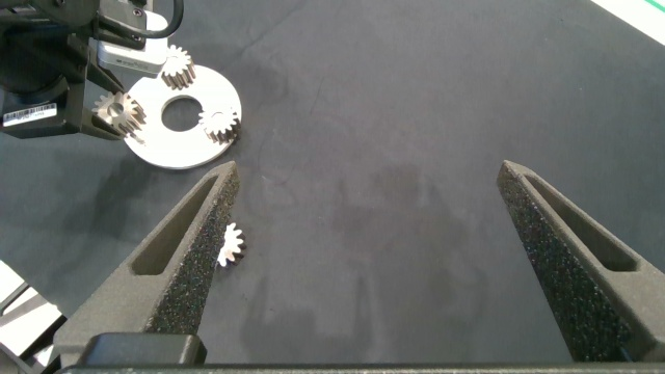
Give me the range from the camera to the plate at 156,145. No need to be exact. Tell me briefly.
Depth: 15 inches.

How far away does the spot at 315,230 sit from the point where this was shot? No need to be exact. Tell me briefly.
Around 15 inches.

How far is the larger gear at 231,246 from me, looking through this camera? No need to be exact. Answer in a sentence.
It's roughly 14 inches from the lens.

Which is farther from the spot the photo was taken from, the spot at 593,310 or the spot at 287,101? Answer in a sentence.
The spot at 287,101 is further.

